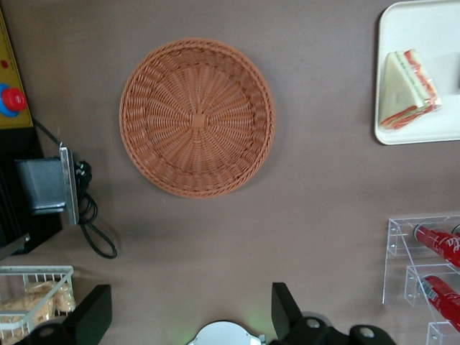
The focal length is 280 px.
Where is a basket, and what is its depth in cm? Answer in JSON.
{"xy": [197, 107], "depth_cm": 55.5}
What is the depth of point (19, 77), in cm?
54.1
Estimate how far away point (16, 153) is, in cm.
52.2
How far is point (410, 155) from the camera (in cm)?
59.4
